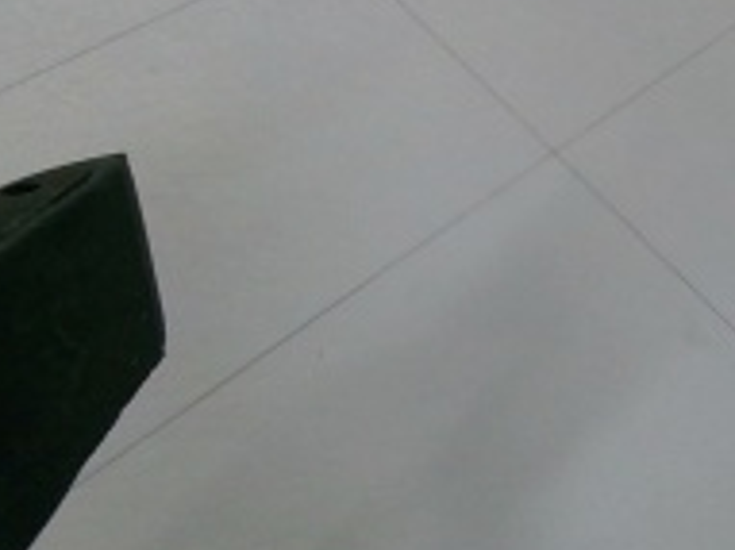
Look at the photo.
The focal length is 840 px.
(1) Find which of the spot at pixel (644, 425) and the spot at pixel (252, 82) lies farther from the camera.
Solution: The spot at pixel (252, 82)
(2) How much farther off is the spot at pixel (386, 1) than the spot at pixel (582, 363)?
Solution: About 48mm
(3) How much is the distance from the spot at pixel (213, 390) to the spot at pixel (582, 363)?
Solution: About 79mm
(4) Can you estimate how far the spot at pixel (644, 425) is from the spot at pixel (386, 1)?
Solution: About 133mm
(5) Camera-to-spot at pixel (717, 328) range?
Solution: About 186mm
(6) i need the depth for the spot at pixel (213, 390)
Solution: About 179mm
